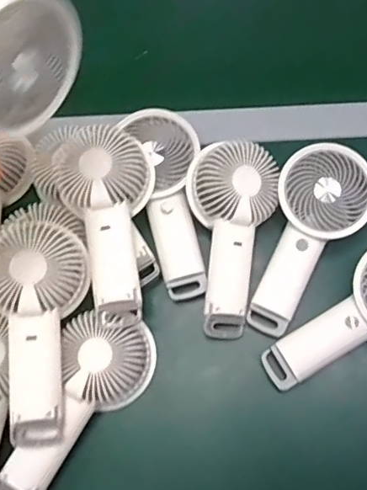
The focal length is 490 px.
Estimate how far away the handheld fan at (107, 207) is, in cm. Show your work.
Opposite edges: (81, 128), (142, 316)
Real size ≈ 17.6 cm
Size in pixels = sqrt((142 - 81)^2 + (316 - 128)^2) = 198 px
Distance from the camera = focal length * real size / size in pixels = 490 * 17.6 / 198 = 43.6 cm
